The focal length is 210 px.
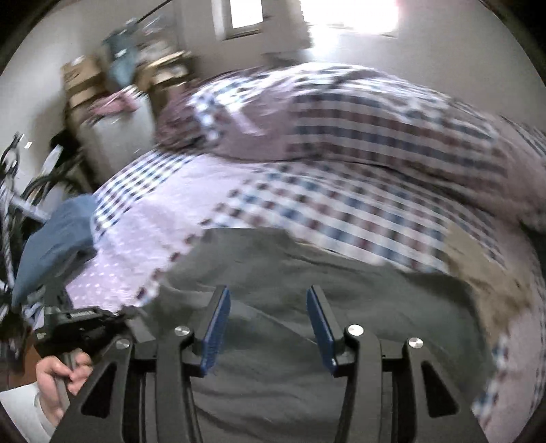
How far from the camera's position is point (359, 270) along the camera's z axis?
11.64 inches

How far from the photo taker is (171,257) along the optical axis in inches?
14.39

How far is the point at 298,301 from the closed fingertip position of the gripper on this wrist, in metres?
0.163

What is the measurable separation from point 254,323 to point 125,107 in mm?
1208

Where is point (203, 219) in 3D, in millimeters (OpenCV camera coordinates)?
(-135, -35, 418)

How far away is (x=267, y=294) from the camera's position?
0.960 ft

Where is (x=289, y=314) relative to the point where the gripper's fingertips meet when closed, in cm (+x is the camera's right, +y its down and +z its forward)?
(2.6, 6.7, 13.8)

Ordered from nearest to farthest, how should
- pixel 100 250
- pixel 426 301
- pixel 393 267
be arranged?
1. pixel 426 301
2. pixel 393 267
3. pixel 100 250

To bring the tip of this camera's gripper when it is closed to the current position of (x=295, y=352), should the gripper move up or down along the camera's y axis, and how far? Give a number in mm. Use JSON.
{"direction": "down", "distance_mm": 106}

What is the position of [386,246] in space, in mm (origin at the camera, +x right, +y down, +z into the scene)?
(209, 18, 336)

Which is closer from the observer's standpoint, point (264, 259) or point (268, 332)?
point (268, 332)

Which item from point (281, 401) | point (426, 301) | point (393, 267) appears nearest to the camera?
point (281, 401)

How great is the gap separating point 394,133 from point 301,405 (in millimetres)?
575

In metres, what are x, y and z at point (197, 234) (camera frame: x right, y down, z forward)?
(-0.141, -0.004, 0.394)

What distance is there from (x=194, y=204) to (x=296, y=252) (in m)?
0.264

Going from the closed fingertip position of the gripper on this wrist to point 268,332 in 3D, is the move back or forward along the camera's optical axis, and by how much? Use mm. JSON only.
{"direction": "forward", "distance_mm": 123}

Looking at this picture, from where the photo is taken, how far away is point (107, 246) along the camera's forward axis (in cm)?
39.4

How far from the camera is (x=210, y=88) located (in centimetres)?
60.0

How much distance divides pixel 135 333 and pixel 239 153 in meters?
0.522

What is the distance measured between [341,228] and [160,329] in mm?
346

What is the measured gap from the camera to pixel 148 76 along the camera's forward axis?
2.578 feet

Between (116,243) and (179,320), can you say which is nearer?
(179,320)

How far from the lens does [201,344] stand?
0.069 meters

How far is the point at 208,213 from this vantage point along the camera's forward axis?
43.1 centimetres

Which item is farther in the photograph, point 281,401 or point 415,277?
point 415,277

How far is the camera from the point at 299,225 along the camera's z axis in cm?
38.6

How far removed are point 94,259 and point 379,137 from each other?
0.757m
